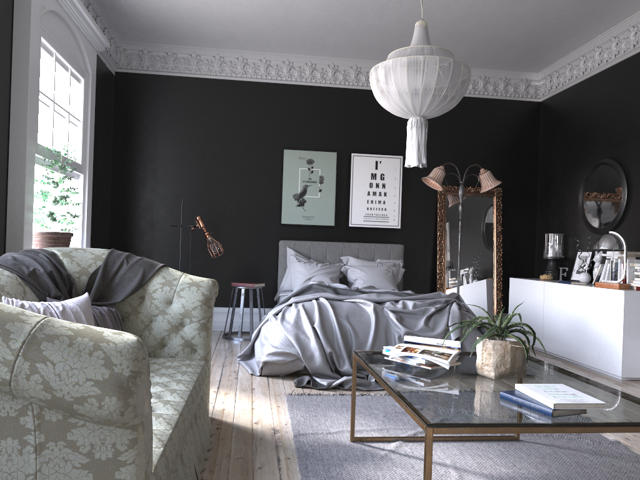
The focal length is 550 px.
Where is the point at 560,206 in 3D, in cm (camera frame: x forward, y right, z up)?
(770, 335, 62)

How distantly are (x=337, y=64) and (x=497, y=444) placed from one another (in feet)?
19.5

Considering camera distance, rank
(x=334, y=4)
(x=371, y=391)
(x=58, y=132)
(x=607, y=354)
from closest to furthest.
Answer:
(x=371, y=391), (x=58, y=132), (x=607, y=354), (x=334, y=4)

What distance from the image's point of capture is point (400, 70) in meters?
4.04

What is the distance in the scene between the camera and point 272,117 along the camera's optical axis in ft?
25.8

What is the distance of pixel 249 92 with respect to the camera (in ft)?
25.6

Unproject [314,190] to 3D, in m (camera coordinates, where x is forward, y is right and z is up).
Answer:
(7.88, -0.08, 0.86)

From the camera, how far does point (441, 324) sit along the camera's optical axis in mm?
5282

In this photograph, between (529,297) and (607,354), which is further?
(529,297)

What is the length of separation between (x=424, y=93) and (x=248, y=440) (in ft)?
8.85

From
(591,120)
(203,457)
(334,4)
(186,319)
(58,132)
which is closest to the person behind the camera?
(203,457)

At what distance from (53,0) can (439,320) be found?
14.9 feet

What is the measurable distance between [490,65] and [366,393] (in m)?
5.51

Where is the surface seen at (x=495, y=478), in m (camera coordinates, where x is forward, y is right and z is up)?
(2.91, 0.92, -1.19)

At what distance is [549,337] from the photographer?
6.66m

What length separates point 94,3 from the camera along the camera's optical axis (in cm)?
620

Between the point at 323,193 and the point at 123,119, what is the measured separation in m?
2.93

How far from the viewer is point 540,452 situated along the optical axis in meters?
3.32

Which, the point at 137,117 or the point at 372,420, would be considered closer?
the point at 372,420

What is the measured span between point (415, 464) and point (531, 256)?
6.00 m

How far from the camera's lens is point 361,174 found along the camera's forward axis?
7.96 m

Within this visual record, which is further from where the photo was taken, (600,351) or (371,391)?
(600,351)

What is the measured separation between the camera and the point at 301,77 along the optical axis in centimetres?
785
